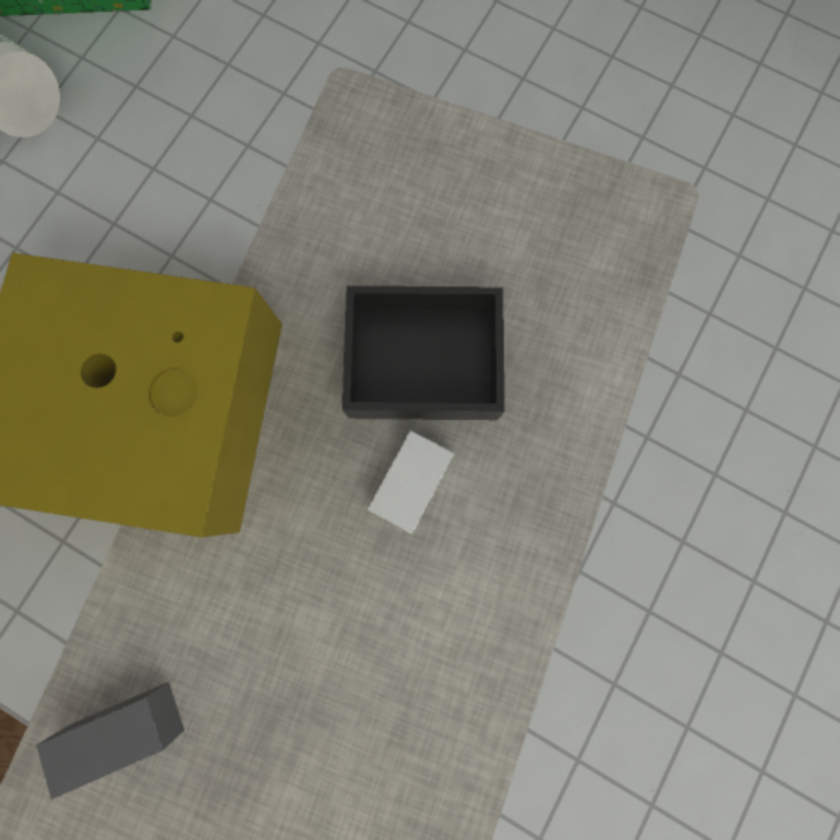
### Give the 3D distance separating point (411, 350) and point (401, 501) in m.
0.116 m

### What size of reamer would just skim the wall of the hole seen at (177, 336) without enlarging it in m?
0.008 m

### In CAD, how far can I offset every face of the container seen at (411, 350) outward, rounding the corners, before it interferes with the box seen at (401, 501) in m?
0.011 m

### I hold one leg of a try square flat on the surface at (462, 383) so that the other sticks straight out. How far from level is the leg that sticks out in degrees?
90°

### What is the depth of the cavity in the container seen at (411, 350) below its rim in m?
0.031 m

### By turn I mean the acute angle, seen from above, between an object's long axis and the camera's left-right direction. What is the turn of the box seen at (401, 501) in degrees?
62°

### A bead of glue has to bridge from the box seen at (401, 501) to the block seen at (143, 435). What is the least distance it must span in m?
0.091 m

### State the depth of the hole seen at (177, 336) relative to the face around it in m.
0.008 m

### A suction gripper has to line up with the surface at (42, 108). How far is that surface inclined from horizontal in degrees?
90°

